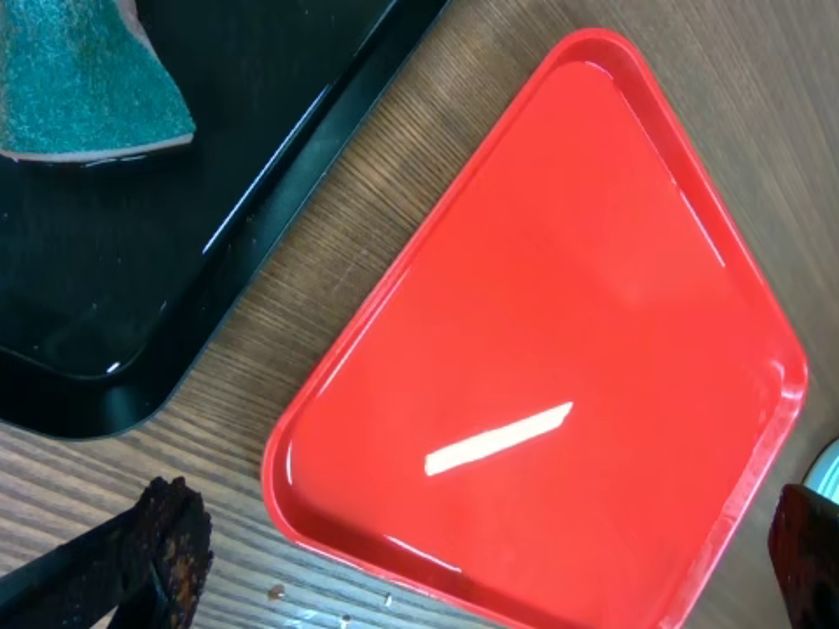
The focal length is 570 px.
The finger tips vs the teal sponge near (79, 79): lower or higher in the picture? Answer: lower
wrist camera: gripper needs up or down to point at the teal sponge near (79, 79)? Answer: up
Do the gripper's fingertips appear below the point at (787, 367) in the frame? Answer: yes
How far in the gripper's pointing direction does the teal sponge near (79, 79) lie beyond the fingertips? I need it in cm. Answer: ~10.4 centimeters
